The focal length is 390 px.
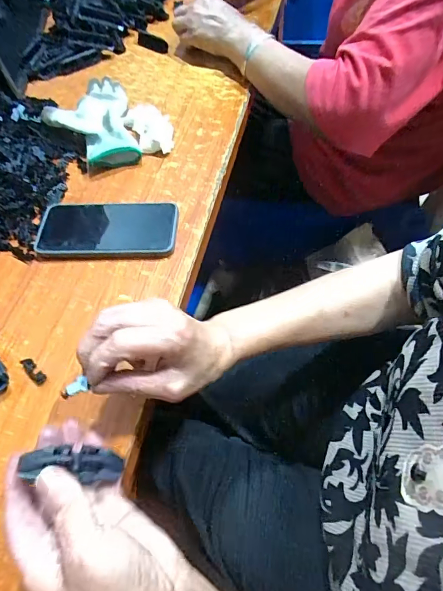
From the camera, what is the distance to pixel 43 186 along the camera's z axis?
511 mm

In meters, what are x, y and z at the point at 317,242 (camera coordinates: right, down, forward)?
(0.249, -0.136, 1.007)

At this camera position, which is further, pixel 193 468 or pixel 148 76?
pixel 148 76

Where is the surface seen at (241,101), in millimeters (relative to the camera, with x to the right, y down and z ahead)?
(31, -301, 601)

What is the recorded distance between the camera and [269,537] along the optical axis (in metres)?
0.422

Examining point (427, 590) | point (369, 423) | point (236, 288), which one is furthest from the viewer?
point (236, 288)

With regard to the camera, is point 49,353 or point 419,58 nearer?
point 49,353

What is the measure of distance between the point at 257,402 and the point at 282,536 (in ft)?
0.474

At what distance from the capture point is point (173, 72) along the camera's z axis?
661mm

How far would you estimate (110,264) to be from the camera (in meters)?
0.449

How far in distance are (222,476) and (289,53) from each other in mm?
576

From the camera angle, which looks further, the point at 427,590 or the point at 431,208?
the point at 431,208

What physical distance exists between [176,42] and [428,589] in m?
0.777

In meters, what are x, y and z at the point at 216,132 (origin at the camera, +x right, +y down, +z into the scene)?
(-0.008, -0.240, 0.570)

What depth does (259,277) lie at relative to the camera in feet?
3.605

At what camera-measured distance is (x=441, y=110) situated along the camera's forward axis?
611mm

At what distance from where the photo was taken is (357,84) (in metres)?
0.495

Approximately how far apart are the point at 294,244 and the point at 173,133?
1.709ft

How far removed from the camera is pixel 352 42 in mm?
499

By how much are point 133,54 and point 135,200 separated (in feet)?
1.191

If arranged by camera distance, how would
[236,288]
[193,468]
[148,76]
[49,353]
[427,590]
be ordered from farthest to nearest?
[236,288] → [148,76] → [193,468] → [49,353] → [427,590]

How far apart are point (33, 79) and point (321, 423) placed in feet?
2.361

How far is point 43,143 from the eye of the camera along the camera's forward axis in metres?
0.555
